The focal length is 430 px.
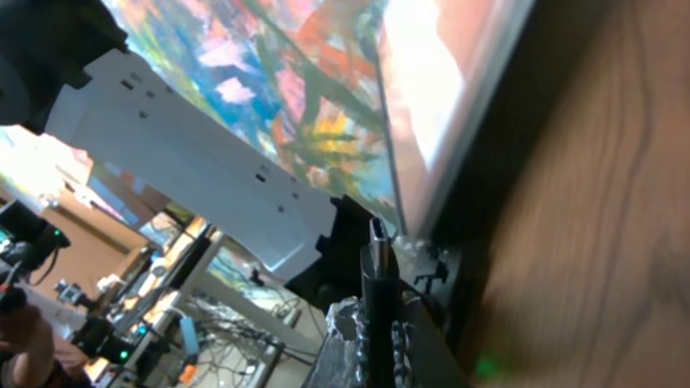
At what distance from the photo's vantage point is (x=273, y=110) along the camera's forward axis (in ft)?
4.133

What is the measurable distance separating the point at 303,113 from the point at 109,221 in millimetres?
3091

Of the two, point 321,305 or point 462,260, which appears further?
point 462,260

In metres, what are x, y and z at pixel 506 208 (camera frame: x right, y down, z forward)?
(0.176, 0.016, 0.457)

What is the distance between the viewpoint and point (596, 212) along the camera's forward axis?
35.9 centimetres

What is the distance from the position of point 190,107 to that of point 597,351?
1.085ft

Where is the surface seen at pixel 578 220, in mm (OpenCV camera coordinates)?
(207, 24, 370)

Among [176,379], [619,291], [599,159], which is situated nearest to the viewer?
[619,291]

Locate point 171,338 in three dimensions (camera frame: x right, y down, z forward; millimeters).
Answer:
(-520, 434, 1340)

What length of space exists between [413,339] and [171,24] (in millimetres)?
1278

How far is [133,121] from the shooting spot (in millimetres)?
278

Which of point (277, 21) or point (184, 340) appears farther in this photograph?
point (184, 340)

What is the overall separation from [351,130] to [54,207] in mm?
3529

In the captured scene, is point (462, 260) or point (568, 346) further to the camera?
point (462, 260)

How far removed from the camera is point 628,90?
41.8 cm

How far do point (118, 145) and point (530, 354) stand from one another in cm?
33.1

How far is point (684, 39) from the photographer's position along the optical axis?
0.400 metres

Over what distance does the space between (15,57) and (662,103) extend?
0.493 meters

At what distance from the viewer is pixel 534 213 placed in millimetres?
418

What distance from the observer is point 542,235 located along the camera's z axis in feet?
1.294

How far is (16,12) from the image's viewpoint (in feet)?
0.844

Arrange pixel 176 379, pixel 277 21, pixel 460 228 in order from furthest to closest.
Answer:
pixel 176 379 → pixel 277 21 → pixel 460 228

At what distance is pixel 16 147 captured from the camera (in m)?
3.153
